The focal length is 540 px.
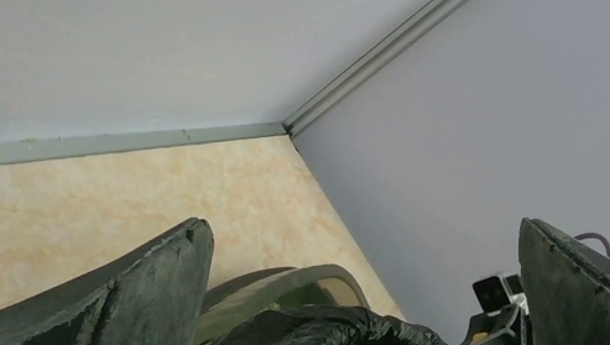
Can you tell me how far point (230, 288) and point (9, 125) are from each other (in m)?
0.24

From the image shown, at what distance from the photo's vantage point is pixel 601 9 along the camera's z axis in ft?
2.36

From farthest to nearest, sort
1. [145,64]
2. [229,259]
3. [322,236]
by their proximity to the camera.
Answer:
[322,236] > [229,259] > [145,64]

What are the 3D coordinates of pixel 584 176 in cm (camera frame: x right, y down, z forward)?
(41.7, 0.6, 75.7)

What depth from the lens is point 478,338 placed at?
558mm

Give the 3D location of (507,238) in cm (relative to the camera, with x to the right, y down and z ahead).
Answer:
(32.3, 10.4, 82.3)

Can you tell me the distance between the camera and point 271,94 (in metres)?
0.81

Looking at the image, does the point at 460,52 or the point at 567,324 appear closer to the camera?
the point at 567,324

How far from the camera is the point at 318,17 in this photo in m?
0.67

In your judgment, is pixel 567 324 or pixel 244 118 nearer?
pixel 567 324

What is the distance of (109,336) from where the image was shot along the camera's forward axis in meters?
0.09

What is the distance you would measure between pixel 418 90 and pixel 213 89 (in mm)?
352

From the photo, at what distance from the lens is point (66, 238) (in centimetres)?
47.6

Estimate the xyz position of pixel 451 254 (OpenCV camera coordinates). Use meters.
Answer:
(0.243, 0.136, 0.871)

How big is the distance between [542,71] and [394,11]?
0.24 metres

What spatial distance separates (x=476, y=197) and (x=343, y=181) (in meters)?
0.24

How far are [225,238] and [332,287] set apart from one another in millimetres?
154

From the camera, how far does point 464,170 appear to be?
33.22 inches

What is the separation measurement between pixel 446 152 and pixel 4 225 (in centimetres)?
62.5

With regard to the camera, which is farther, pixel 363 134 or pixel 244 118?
pixel 363 134

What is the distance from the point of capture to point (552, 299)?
0.382 ft

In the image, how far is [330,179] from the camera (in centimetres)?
96.0

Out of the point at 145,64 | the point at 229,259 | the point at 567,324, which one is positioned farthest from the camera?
the point at 229,259
